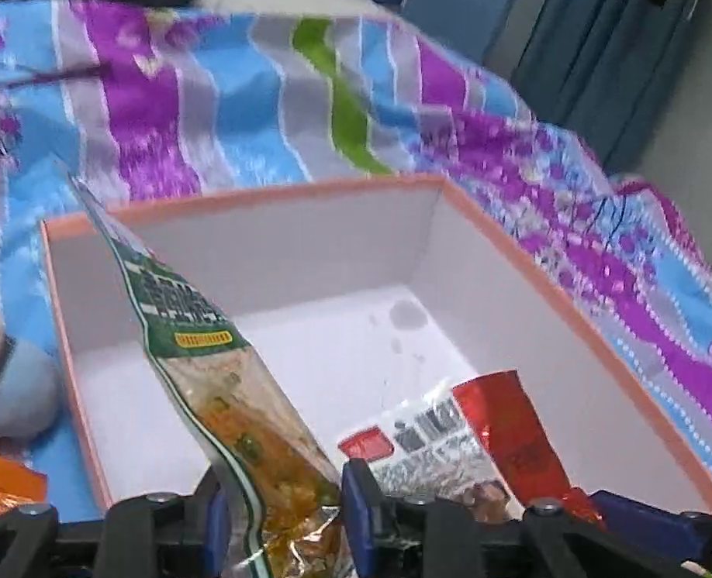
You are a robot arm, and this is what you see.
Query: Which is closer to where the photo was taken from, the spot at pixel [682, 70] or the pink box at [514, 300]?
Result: The pink box at [514, 300].
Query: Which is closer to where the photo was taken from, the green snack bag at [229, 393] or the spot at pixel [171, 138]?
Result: The green snack bag at [229, 393].
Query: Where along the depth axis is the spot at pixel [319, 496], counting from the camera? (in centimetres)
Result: 14.2 centimetres.
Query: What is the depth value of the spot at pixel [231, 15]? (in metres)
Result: 0.608 metres.
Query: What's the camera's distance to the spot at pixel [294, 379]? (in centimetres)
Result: 41.7 centimetres.
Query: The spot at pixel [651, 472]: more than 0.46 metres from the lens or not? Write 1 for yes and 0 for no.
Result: 0
